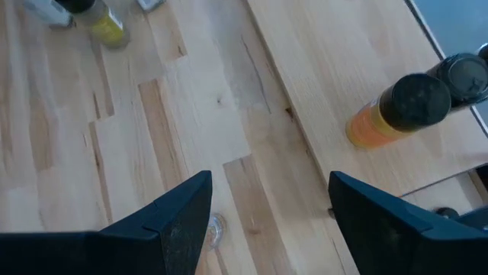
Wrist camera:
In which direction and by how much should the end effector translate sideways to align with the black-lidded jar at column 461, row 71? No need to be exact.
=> right 16 cm
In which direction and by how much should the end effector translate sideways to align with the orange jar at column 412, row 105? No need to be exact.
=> right 12 cm
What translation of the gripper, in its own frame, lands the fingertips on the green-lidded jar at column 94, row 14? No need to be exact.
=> left 22 cm; up 9 cm; forward 26 cm
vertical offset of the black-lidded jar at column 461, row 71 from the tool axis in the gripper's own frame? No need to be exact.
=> up 4 cm
